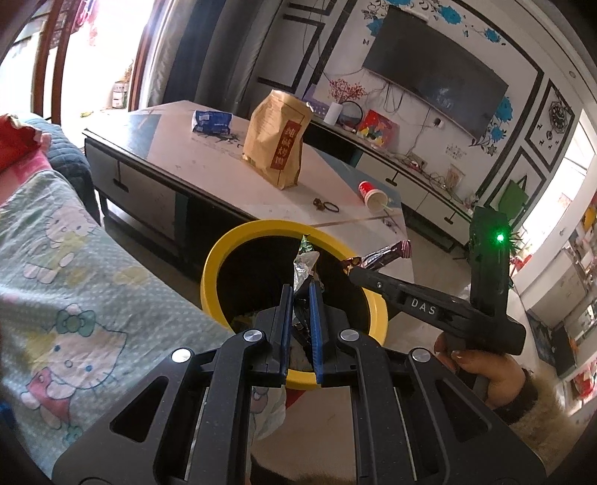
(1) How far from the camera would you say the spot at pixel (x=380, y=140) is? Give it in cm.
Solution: 178.8 cm
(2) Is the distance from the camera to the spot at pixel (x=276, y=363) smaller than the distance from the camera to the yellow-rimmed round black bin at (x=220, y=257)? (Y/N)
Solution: Y
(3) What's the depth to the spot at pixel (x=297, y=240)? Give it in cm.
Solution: 40.0 cm
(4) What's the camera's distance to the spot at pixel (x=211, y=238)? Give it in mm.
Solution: 594 mm
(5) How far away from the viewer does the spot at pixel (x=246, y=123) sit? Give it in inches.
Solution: 39.8 in
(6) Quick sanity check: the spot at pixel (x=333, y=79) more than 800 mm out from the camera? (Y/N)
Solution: Y
